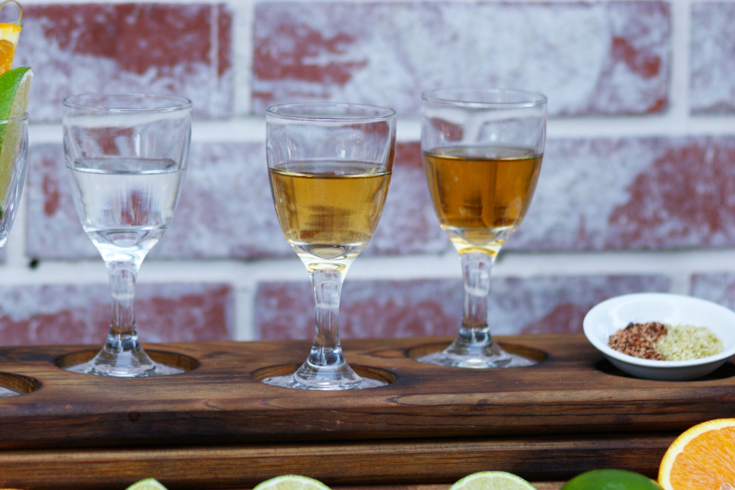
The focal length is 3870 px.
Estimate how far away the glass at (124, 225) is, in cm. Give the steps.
Edges: (126, 93), (126, 376)
Real size ~ 12.3 cm
Size in pixels = 376 - 93 = 283 px
Distance = focal length * real size / size in pixels = 3870 * 12.3 / 283 = 168.2 cm
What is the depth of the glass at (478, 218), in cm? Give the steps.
Edges: (483, 90), (483, 368)
Real size ~ 12.4 cm
Size in pixels = 368 - 90 = 278 px
Distance = focal length * real size / size in pixels = 3870 * 12.4 / 278 = 172.6 cm
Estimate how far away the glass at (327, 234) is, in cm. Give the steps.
Edges: (332, 102), (329, 389)
Real size ~ 12.4 cm
Size in pixels = sqrt((332 - 329)**2 + (389 - 102)**2) = 287 px
Distance = focal length * real size / size in pixels = 3870 * 12.4 / 287 = 167.2 cm
